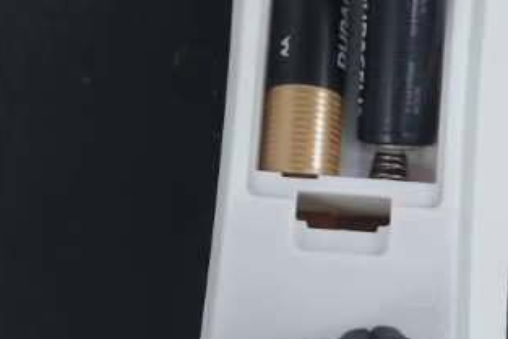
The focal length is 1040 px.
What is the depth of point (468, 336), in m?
0.17
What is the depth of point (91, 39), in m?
0.20
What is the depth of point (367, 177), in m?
0.18
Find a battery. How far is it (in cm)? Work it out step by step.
Pixel: (309, 52)
Edges: (270, 44), (349, 50)
Span in the image = √((349 − 270)² + (50 − 44)²) = 79 px
Real span ≈ 1.4 cm
Depth = focal length × real span / span in the image = 1040 × 1.4 / 79 = 18.4 cm
